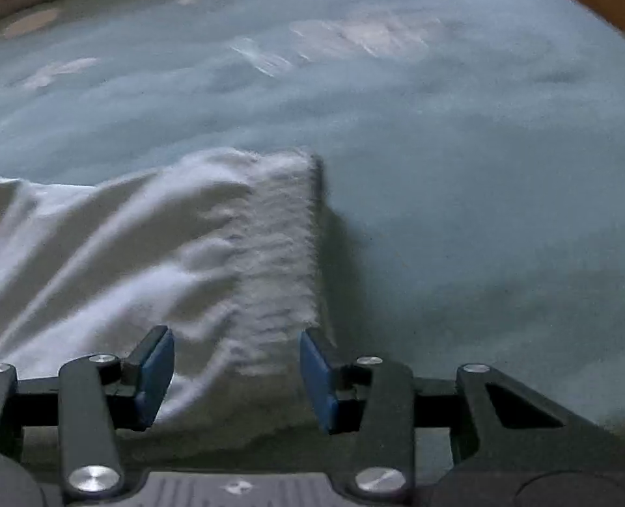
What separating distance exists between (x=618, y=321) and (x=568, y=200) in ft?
0.276

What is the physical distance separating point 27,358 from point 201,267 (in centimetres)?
11.3

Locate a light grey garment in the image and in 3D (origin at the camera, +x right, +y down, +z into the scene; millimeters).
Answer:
[73,261], at (-141, 6, 262)

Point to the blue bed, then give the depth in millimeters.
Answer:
(450,143), 305 millimeters

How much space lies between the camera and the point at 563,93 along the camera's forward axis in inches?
13.00

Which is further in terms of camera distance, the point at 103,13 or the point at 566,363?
the point at 103,13

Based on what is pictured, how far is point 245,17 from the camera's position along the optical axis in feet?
1.749

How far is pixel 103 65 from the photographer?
1.638 feet

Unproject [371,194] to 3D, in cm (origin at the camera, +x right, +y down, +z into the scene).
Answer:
(3.5, -3.4, 28.1)

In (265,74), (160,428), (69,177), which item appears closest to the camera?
(160,428)

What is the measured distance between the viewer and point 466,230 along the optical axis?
25.3 cm

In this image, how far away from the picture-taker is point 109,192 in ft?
0.954

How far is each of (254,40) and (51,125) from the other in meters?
0.230

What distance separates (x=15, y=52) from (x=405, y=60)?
24.84 inches

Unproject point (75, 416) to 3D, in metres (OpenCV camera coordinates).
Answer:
(-0.037, 0.027, 0.068)

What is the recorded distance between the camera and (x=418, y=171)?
0.953 ft

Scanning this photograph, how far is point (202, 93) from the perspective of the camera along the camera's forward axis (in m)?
0.404

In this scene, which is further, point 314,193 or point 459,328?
point 314,193

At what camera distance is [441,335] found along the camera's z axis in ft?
0.697
